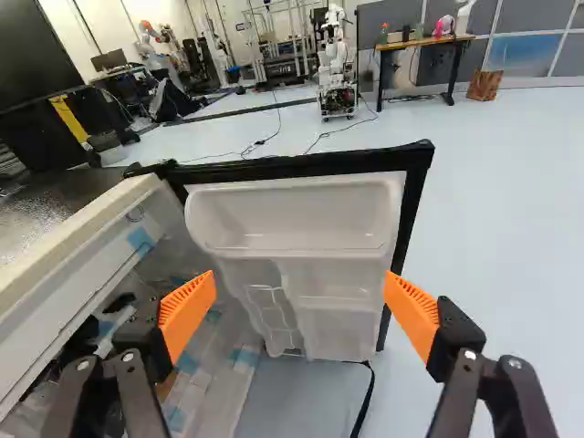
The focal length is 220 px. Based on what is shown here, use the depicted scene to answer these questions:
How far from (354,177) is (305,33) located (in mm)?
6483

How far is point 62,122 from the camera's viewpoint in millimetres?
2769

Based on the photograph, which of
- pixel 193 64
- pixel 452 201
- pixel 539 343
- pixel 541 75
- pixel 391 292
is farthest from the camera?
pixel 193 64

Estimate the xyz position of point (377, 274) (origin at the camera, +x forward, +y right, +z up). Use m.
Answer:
(0.478, 0.166, -0.100)

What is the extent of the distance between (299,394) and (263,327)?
0.318 m

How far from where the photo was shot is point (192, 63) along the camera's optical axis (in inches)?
262.18

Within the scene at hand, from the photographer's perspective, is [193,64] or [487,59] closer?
[487,59]

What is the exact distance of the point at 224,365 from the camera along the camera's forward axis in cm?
80.8

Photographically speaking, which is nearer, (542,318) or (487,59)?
(542,318)

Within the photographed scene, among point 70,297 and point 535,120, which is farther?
point 535,120

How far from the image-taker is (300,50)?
5.350 m

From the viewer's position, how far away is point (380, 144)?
229.9 centimetres

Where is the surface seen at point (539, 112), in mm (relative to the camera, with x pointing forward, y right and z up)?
(2301, 2628, 1279)

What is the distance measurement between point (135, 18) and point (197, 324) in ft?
28.124

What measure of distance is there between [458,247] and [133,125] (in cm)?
636.8

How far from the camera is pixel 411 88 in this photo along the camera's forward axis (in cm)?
321.6

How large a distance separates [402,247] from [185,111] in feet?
19.430

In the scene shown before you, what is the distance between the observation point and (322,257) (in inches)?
17.08

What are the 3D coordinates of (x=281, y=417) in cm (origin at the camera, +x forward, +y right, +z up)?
(72.9, -6.7, -63.8)

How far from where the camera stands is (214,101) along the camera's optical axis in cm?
561.0

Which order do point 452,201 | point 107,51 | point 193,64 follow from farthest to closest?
point 193,64
point 107,51
point 452,201

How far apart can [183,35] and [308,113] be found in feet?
19.591

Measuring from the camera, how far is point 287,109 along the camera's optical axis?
12.871 feet
